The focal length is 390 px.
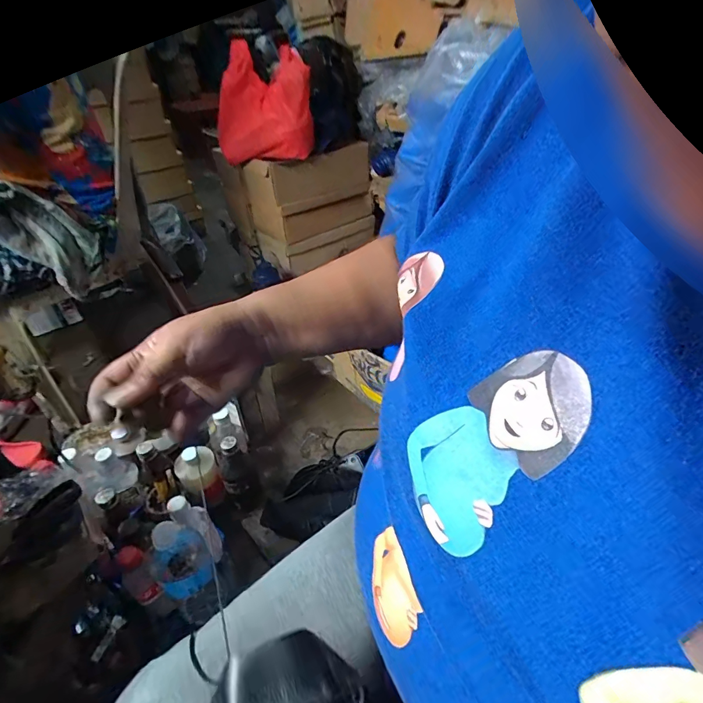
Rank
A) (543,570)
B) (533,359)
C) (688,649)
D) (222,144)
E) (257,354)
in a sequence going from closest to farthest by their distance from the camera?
(688,649) → (543,570) → (533,359) → (257,354) → (222,144)

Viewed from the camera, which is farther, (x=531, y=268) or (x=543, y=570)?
(x=531, y=268)

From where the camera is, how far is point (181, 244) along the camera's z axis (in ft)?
4.880

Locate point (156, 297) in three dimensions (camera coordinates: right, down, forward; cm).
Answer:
(-71.5, -19.7, 143.5)

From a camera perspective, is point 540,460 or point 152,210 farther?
point 152,210

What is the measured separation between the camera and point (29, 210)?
26.60 inches

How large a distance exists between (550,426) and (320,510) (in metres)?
0.688

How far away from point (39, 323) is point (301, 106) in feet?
3.477

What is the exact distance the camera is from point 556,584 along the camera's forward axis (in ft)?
0.429

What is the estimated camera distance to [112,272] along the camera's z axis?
32.36 inches

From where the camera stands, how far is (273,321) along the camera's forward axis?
0.330 m

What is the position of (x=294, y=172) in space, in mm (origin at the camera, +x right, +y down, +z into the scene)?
(-142, -444, 972)

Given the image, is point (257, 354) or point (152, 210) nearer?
point (257, 354)

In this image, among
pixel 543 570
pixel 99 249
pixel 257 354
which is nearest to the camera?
pixel 543 570

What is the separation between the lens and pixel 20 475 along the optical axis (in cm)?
53.3

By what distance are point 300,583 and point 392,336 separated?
22.6cm

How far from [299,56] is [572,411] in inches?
42.66

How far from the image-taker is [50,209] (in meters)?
0.682

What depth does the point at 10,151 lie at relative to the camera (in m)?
0.632

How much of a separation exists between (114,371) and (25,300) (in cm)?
66.9

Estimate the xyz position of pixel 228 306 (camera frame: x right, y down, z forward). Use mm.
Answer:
(-101, -37, 322)

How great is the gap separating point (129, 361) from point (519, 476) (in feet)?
0.882

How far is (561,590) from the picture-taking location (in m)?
0.129
